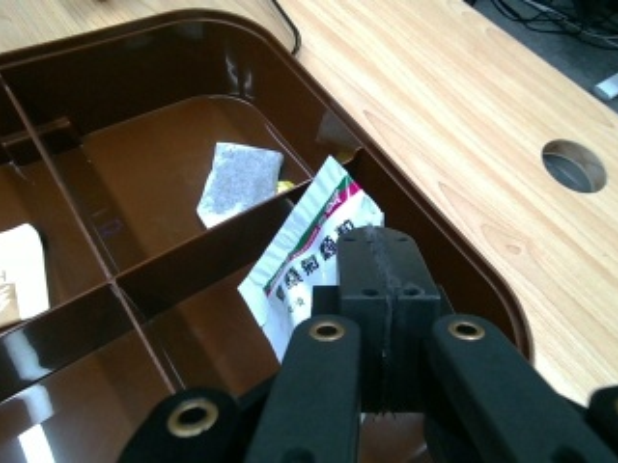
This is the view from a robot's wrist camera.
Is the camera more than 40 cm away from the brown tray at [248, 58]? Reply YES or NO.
NO
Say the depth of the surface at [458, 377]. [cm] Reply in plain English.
The range from the camera to the surface at [458, 377] is 5.9 cm.
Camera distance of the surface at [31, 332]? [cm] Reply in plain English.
The depth of the surface at [31, 332] is 15.7 cm.
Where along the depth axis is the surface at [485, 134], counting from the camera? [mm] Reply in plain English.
The surface at [485, 134] has a depth from the camera of 298 mm.
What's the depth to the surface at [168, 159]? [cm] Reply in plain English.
From the viewpoint of this photo, the surface at [168, 159] is 25.2 cm away.
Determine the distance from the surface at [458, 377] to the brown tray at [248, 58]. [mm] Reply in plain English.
The 3D distance between the surface at [458, 377] and the brown tray at [248, 58] comes to 239 mm.
